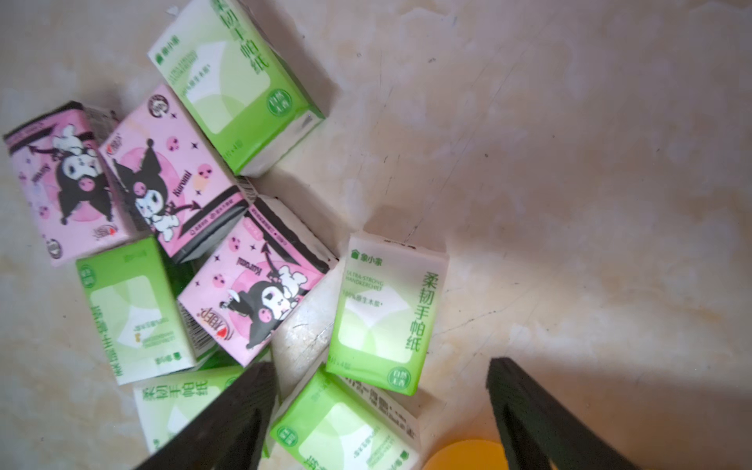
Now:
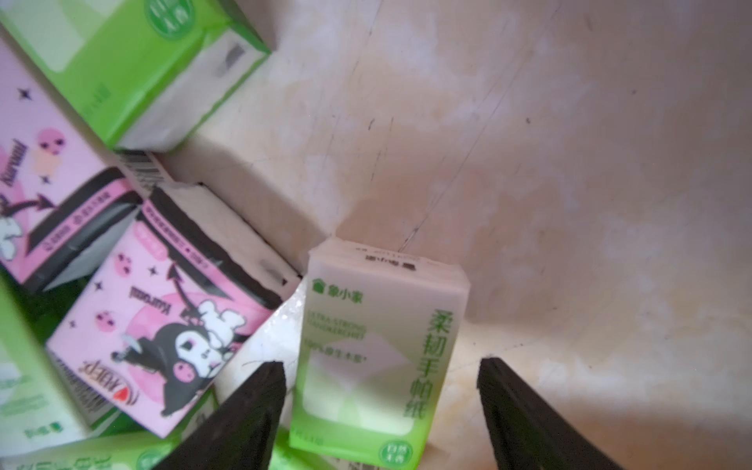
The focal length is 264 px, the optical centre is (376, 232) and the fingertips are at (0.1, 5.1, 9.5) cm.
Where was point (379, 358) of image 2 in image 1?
[390, 304]
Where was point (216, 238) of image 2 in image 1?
[290, 228]
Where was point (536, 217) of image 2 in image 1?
[497, 218]
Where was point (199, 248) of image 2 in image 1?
[282, 233]
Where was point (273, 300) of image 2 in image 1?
[324, 267]
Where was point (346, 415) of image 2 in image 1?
[367, 346]
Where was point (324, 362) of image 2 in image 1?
[355, 305]
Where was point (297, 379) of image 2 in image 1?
[336, 321]
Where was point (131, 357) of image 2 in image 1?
[232, 305]
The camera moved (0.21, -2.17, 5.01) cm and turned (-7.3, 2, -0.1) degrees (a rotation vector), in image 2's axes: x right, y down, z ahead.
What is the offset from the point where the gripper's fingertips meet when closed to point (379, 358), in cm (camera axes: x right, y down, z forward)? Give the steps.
Same point in image 1: (390, 304)
Lens distortion: small
Without the rotation = (390, 304) rotated by (7.3, -2, 0.1) degrees = (380, 269)
Shift in y = 269 - 358 = -89 px
Pixels from centre = 269 - 232 = 37 px
Depth = (focal length * move down - pixels from centre * move ahead) / shift = (264 * (-2.17) - 37 * 5.01) / (-89) = (-572.88 - 185.37) / (-89) = -758.25 / (-89) = 8.5 cm
Right of the camera ≈ 0.1 cm
Down from the camera ≈ 3.8 cm
Offset = (right, down, depth) - fingertips = (0.1, 3.8, 8.5) - (0.1, 5.1, 9.5) = (0.0, -1.3, -1.0) cm
Between the fingers? maybe
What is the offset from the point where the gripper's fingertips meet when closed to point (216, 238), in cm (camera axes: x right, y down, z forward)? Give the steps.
Same point in image 1: (290, 228)
Lens distortion: small
Without the rotation = (290, 228) rotated by (7.3, -2, 0.1) degrees = (279, 194)
Shift in x = 279 - 216 = 63 px
Pixels from centre = 279 - 376 = -97 px
Depth = (focal length * move right - pixels from centre * move ahead) / shift = (264 * 0.21 - (-97) * 5.01) / 63 = (55.44 - (-485.97)) / 63 = 541.41 / 63 = 8.6 cm
Right of the camera = (x - centre x) * depth / focal length = (216 - 376) * 8.6 / 264 = -5.2 cm
Down from the camera = (y - centre y) * depth / focal length = (238 - 232) * 8.6 / 264 = 0.2 cm
Offset = (right, down, depth) - fingertips = (-5.2, 0.2, 8.6) - (0.1, 5.1, 9.5) = (-5.3, -4.9, -0.9) cm
Between the fingers? no
